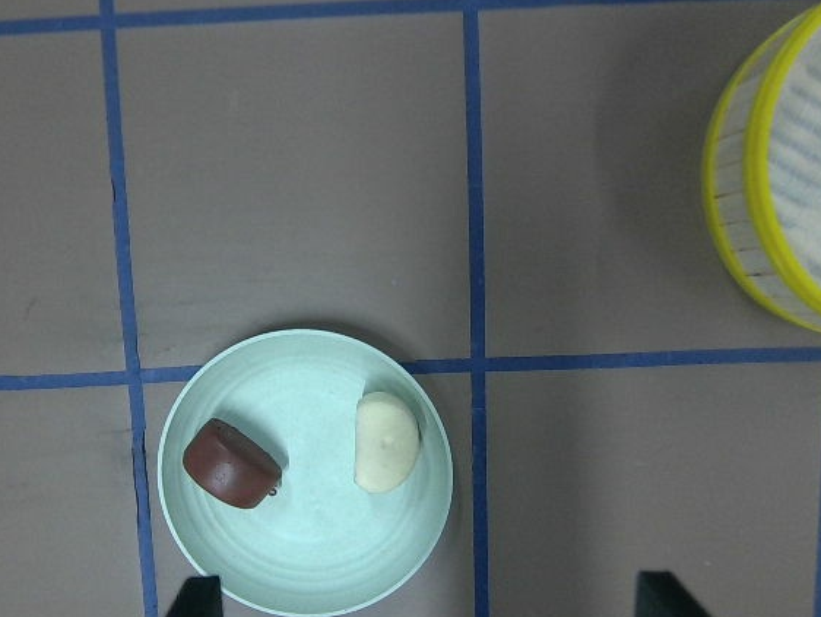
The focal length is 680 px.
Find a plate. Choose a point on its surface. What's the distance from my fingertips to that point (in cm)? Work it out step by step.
Where the fingertips would meet: pixel (424, 590), depth ≈ 16.0 cm
Plate: pixel (325, 549), depth ≈ 48.2 cm
Ahead = object depth - fingertip depth = 48.2 - 16.0 = 32.2 cm
Right of the fingertips ≈ -4.7 cm
Down from the fingertips ≈ 8.8 cm
Straight-line distance = √(ahead² + right² + down²) = √(32.2² + (-4.7)² + 8.8²) = 33.7 cm
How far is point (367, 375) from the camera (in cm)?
46.3
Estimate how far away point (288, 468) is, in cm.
47.6
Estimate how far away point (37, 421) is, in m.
0.482
